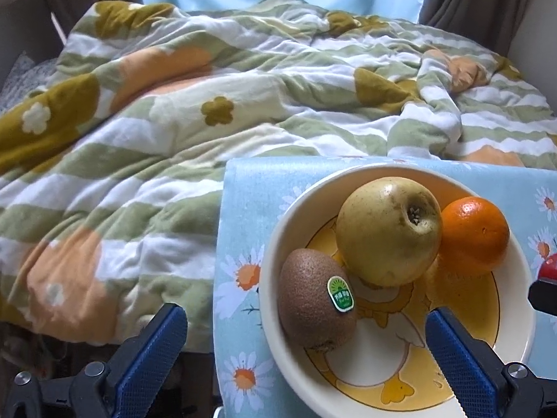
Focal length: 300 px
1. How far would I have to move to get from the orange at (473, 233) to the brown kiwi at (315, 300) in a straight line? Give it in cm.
11.4 cm.
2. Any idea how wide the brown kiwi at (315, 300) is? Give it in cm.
4.3 cm.
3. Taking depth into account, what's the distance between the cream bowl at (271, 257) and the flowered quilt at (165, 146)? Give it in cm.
45.2 cm.
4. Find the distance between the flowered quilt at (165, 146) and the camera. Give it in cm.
51.2 cm.
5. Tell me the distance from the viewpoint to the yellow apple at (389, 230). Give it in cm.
16.0 cm.
